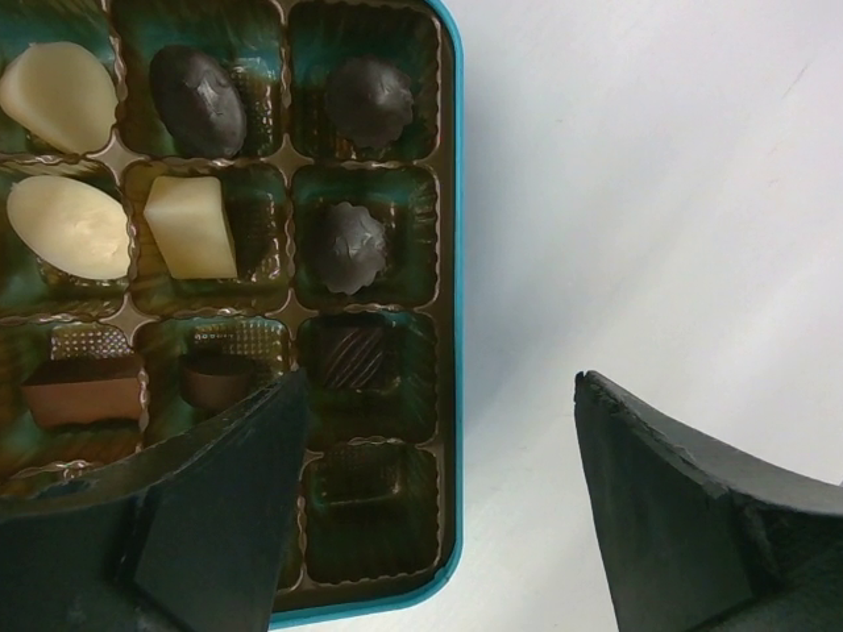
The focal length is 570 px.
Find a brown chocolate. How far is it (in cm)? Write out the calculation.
Position in the image: (78, 389)
Opposite edges: (80, 359), (86, 423)
Size in pixels = √((86 − 80)² + (423 − 359)²) = 64 px
Actual size ≈ 2.0 cm
Depth = focal length × actual size / size in pixels = 570 × 2.0 / 64 = 17.8 cm
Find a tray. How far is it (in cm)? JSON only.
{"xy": [12, 315], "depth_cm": 16.1}
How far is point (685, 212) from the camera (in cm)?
24.6
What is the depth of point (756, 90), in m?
0.246
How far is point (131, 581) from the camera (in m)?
0.065
